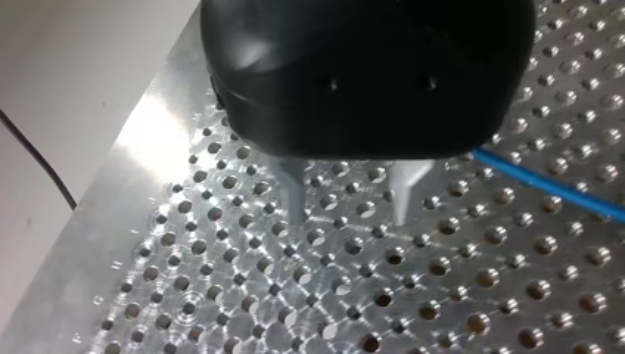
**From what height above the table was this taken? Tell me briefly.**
It's 203 millimetres up.

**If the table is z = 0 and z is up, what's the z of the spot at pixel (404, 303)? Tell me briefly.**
It's 0 millimetres up.

